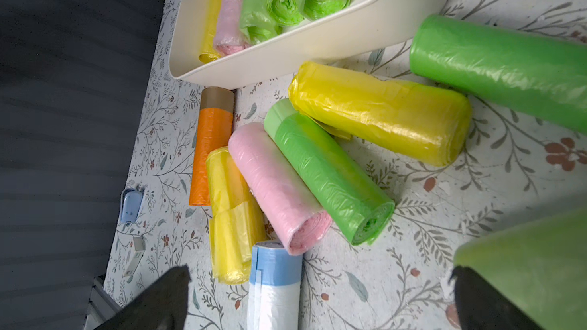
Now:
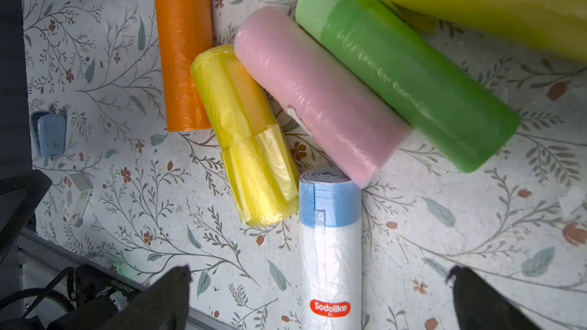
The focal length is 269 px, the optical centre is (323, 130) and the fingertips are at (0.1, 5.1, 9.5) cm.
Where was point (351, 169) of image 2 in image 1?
[280, 237]
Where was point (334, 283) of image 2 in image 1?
out of view
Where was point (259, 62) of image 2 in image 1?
[238, 157]
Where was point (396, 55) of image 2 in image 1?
[309, 155]
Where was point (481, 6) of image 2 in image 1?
[353, 124]
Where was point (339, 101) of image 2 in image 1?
[275, 185]
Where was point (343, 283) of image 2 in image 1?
out of view
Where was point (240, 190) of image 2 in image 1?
[215, 250]
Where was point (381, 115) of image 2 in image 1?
[300, 196]
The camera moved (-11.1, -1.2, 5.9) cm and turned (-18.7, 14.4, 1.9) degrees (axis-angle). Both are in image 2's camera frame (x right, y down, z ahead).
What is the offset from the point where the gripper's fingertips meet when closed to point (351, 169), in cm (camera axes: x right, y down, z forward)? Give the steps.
In image 1: (280, 237)
Lens distortion: small
With the camera's turn undone = (280, 237) rotated by (18.7, -14.4, -1.9) degrees = (214, 150)
Disparity in x = 214 - 351 = -137 px
Pixels from centre = 214 - 323 = -109 px
Depth = (focal length × move right - pixels from centre × move ahead) / disparity = (269 × (-11.1) - (-109) × 5.9) / (-137) = (-2985.9 - (-643.1)) / (-137) = -2342.8 / (-137) = 17.1 cm
Right of the camera = (x - centre x) × depth / focal length = (351 - 323) × 17.1 / 269 = 1.8 cm
Down from the camera = (y - centre y) × depth / focal length = (169 - 130) × 17.1 / 269 = 2.5 cm
From the fingertips = (right, down, depth) - fingertips = (1.8, 2.5, 17.1) - (0.1, 5.1, 9.5) = (1.7, -2.6, 7.6) cm
Between the fingers? no
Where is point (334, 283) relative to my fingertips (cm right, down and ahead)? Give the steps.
In image 1: out of view, so can't triangulate
Depth ≈ 18.4 cm
Right of the camera ≈ 0.8 cm
Down from the camera ≈ 9.8 cm
From the fingertips = (right, down, depth) - fingertips = (0.8, 9.8, 18.4) - (0.1, 5.1, 9.5) = (0.7, 4.7, 8.9) cm
Between the fingers? no
